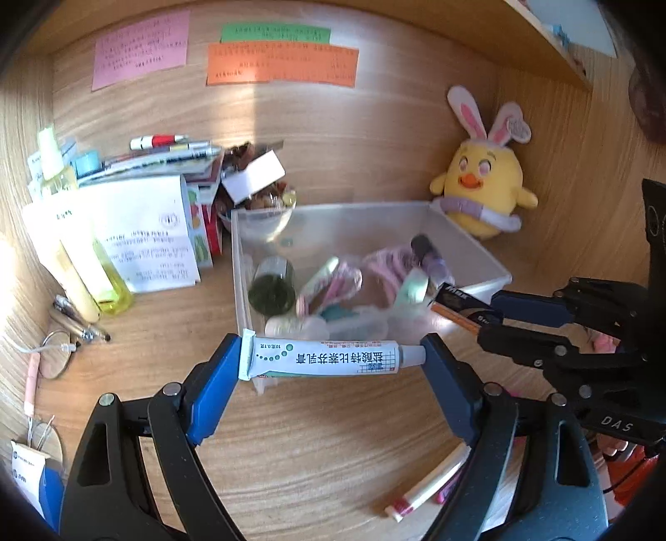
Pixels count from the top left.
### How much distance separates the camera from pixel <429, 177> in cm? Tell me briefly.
The distance between the lens and pixel <429, 177> is 45.9 cm.

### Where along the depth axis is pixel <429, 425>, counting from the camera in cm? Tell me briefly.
The z-distance from the camera to pixel <429, 425> is 17.4 cm.

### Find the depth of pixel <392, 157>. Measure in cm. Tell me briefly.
The scene depth at pixel <392, 157> is 40.7 cm.

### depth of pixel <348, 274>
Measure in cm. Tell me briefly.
The photo places pixel <348, 274> at a depth of 26.0 cm.

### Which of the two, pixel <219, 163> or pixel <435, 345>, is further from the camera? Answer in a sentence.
From the camera's viewpoint, the farther of pixel <219, 163> and pixel <435, 345> is pixel <219, 163>.

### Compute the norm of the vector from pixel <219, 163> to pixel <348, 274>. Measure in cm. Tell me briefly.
The estimated distance from pixel <348, 274> to pixel <219, 163> is 20.1 cm.

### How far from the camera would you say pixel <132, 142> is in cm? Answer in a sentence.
Relative to the camera, pixel <132, 142> sits at a depth of 23.2 cm.

